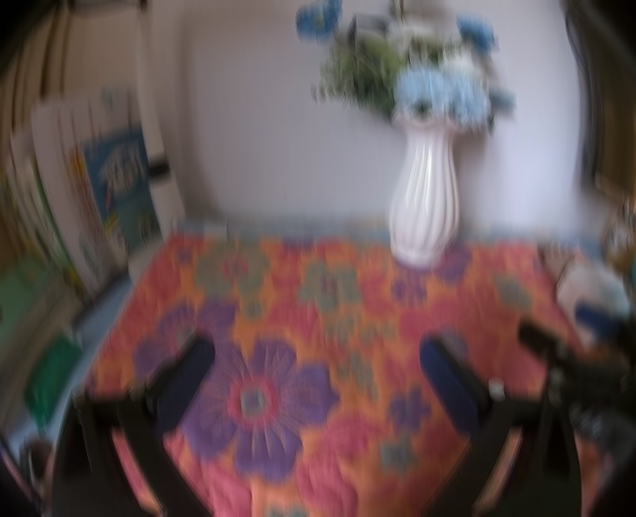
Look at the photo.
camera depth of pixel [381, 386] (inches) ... 6.1
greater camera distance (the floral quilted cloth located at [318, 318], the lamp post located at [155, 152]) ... lamp post
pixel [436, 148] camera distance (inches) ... 8.0
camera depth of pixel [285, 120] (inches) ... 11.8
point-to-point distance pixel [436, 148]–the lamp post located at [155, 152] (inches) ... 14.2
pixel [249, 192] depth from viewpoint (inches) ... 14.6
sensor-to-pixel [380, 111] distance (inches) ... 8.3
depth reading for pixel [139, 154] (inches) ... 11.8
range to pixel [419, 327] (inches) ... 7.7
